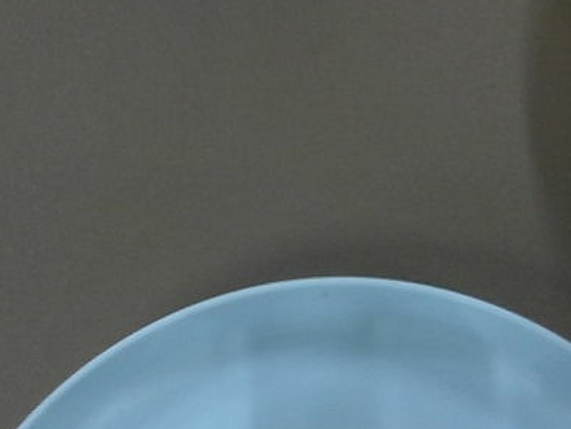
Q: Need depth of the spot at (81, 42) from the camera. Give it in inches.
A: 7.3
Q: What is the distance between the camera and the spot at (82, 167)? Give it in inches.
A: 7.1
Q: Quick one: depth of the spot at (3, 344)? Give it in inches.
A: 6.9
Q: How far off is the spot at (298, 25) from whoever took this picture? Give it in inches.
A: 7.4
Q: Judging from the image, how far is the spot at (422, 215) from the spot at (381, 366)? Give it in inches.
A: 1.6
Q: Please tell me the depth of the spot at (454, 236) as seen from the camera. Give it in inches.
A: 7.1
